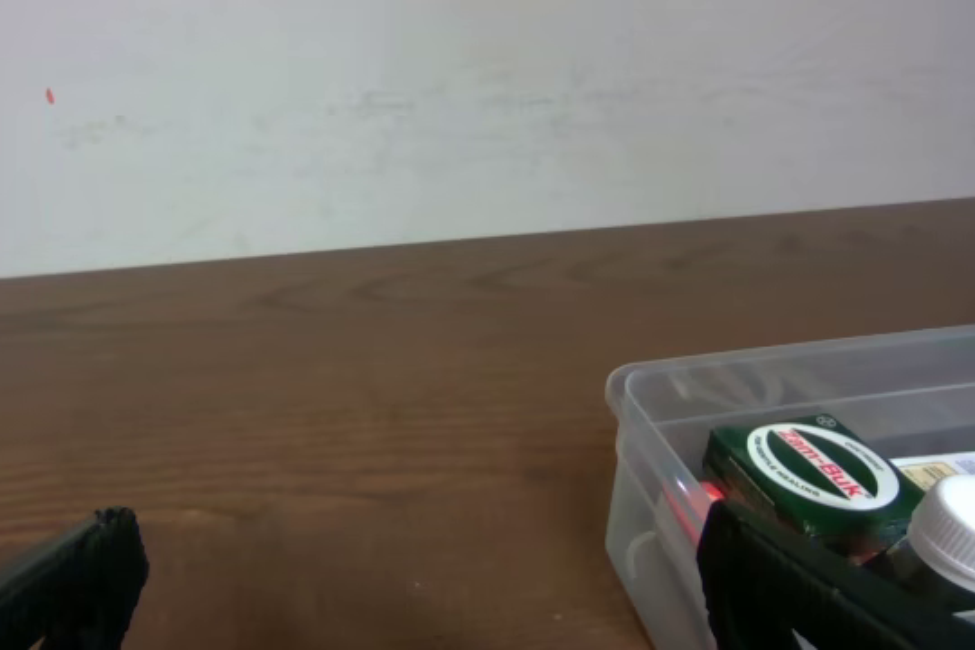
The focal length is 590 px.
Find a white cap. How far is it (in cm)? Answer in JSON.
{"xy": [947, 515], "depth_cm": 16.2}
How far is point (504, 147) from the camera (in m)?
0.578
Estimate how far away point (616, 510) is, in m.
0.268
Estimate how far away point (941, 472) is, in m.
0.288
